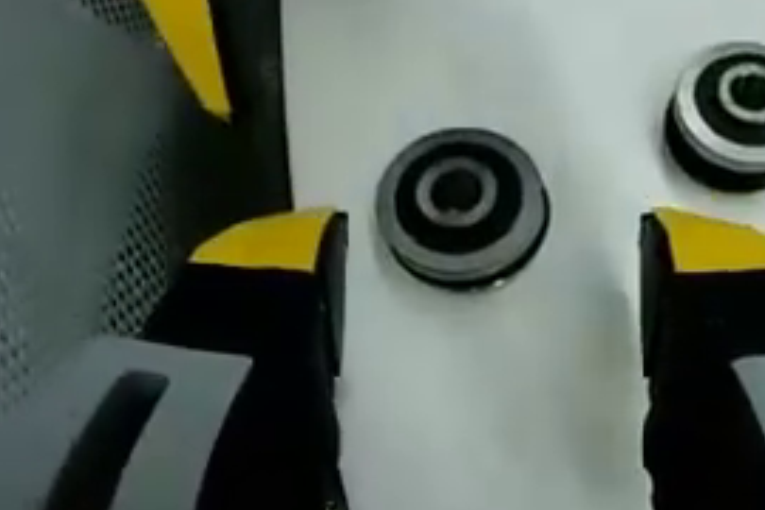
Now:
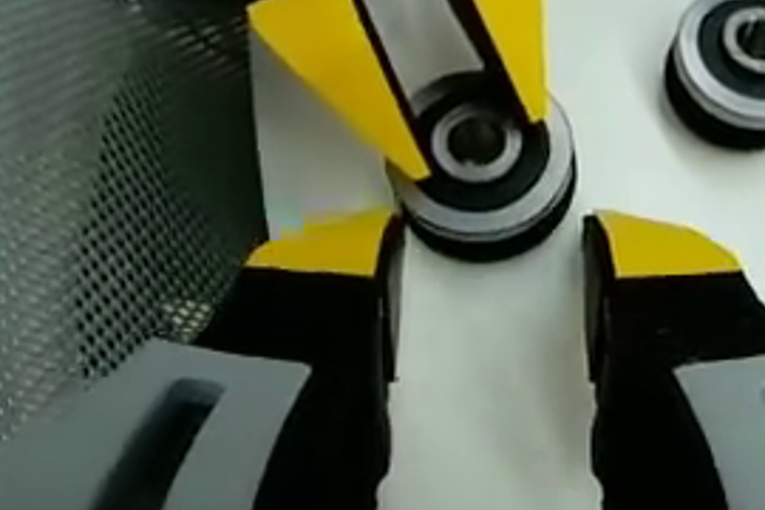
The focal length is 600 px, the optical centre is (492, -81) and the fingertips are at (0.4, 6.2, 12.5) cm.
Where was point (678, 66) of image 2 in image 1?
[676, 117]
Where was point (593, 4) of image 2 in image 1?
[600, 58]
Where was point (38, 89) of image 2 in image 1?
[74, 125]
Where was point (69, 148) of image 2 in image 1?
[106, 183]
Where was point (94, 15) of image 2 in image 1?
[123, 52]
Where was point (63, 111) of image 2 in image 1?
[101, 149]
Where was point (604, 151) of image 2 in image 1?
[606, 191]
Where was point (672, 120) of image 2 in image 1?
[671, 164]
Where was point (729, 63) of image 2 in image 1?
[723, 115]
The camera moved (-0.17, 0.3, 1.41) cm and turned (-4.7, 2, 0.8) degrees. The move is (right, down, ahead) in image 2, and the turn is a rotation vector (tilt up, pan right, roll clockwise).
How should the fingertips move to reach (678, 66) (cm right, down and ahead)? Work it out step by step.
Same point in image 1: (676, 117)
Lens distortion: too large to triangulate
Estimated depth ≈ 13.8 cm
Right of the camera ≈ 4.5 cm
Down from the camera ≈ 3.6 cm
Offset = (right, down, depth) - fingertips = (4.5, 3.6, 13.8) - (0.4, 6.2, 12.5) = (4.1, -2.6, 1.3) cm
Between the fingers? no
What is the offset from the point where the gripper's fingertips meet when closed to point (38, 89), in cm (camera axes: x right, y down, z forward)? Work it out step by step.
Same point in image 1: (74, 125)
Lens distortion: too large to triangulate
Estimated depth ≈ 13.4 cm
Right of the camera ≈ -13.3 cm
Down from the camera ≈ 5.0 cm
Offset = (right, down, depth) - fingertips = (-13.3, 5.0, 13.4) - (0.4, 6.2, 12.5) = (-13.7, -1.2, 0.9) cm
Between the fingers? no
